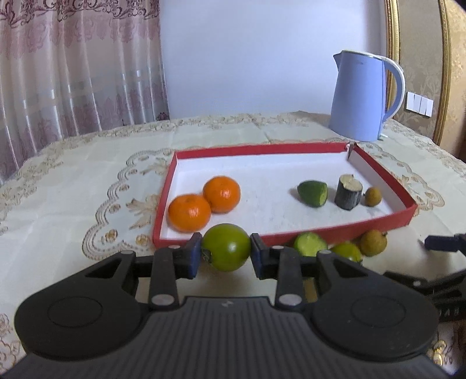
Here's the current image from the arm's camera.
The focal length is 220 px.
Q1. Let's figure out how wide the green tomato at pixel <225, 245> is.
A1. 3.2 centimetres

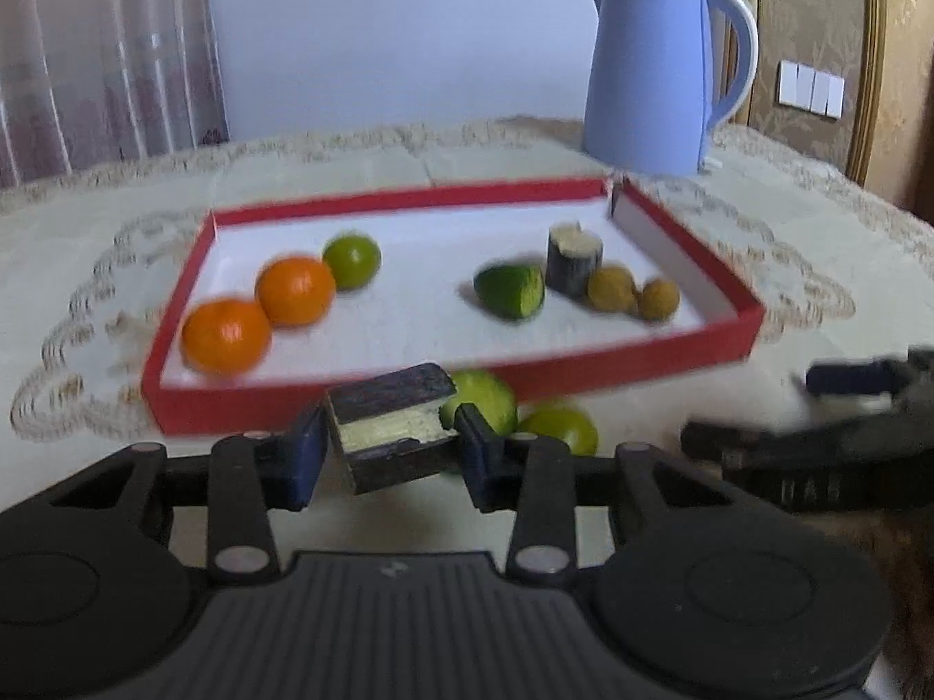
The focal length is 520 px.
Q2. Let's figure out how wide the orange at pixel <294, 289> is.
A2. 4.3 centimetres

